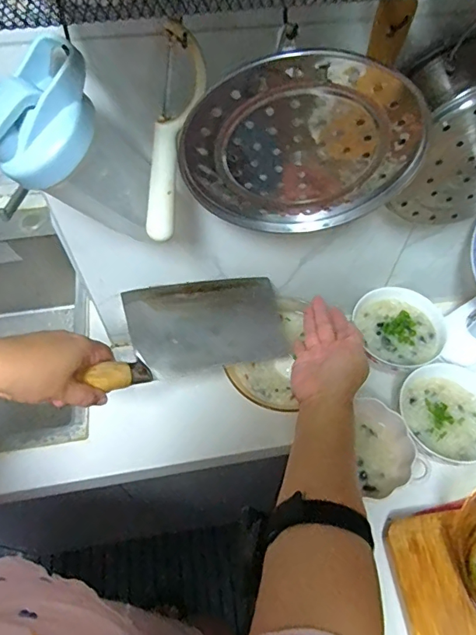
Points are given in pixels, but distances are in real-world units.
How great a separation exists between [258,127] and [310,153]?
0.050 metres

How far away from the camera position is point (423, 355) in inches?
24.45

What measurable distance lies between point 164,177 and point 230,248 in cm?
19.4

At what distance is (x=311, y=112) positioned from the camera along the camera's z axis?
1.062 feet

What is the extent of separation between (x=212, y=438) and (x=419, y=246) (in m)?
0.369

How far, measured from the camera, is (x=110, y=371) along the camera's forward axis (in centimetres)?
42.3

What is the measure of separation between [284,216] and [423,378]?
0.320 m

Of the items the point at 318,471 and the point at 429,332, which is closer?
the point at 318,471

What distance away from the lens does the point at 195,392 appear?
635 mm

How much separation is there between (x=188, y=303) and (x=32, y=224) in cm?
47.3

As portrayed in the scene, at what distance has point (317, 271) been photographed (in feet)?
1.975

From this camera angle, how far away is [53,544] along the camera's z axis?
671 mm

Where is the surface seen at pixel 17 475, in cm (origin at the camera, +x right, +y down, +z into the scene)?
(-28.3, 20.2, 58.3)

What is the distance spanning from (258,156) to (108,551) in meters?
0.623

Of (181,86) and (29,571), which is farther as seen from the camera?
(29,571)

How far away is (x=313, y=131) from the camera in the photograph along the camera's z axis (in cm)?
33.9

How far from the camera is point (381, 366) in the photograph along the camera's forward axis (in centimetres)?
60.3

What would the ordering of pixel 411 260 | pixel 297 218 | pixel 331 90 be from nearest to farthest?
pixel 331 90 < pixel 297 218 < pixel 411 260

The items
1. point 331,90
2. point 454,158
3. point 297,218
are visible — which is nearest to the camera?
point 331,90

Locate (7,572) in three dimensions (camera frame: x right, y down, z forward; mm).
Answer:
(-228, 252, 449)

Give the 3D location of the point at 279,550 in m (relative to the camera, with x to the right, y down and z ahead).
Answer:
(0.031, 0.173, 0.338)

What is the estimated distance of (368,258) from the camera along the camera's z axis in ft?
1.952
